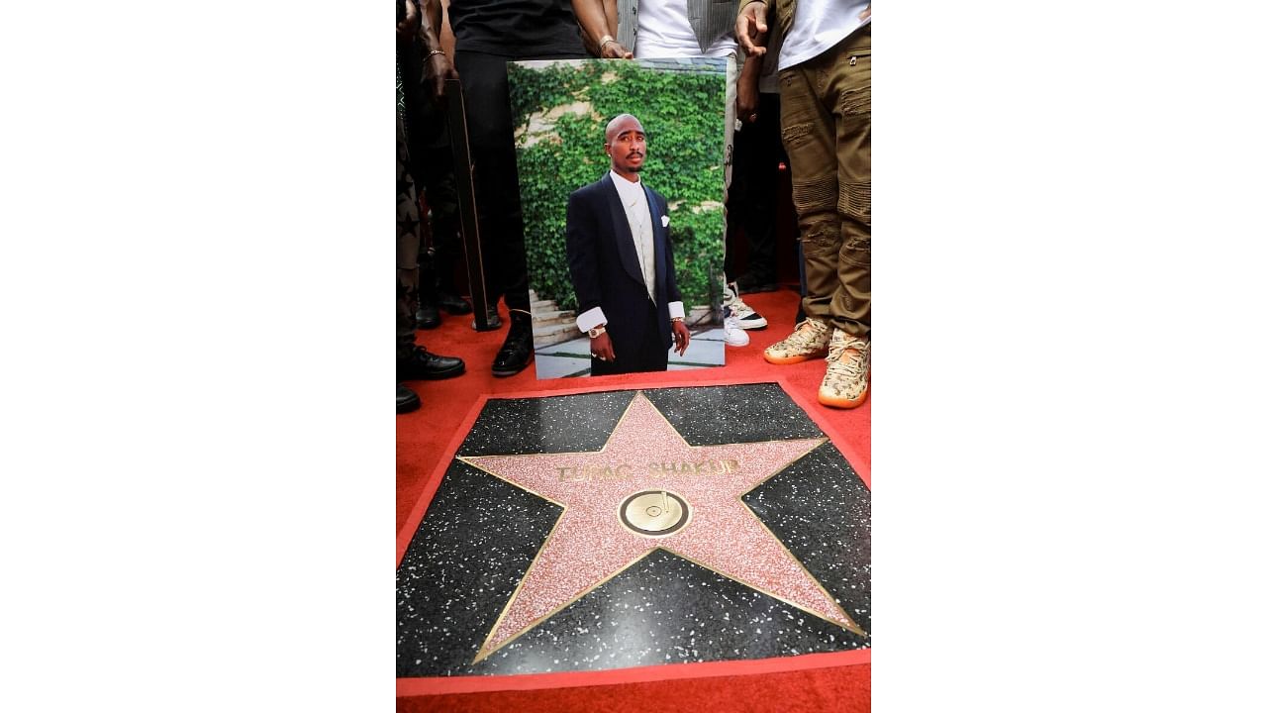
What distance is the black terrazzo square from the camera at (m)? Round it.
1.4 m
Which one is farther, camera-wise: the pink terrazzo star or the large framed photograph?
the large framed photograph
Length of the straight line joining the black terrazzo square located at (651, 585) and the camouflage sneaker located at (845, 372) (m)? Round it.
1.0 m
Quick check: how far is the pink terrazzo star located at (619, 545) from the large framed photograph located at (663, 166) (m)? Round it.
1.3 m
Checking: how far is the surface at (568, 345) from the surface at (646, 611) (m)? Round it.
1.2 m
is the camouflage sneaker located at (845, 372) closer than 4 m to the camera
yes
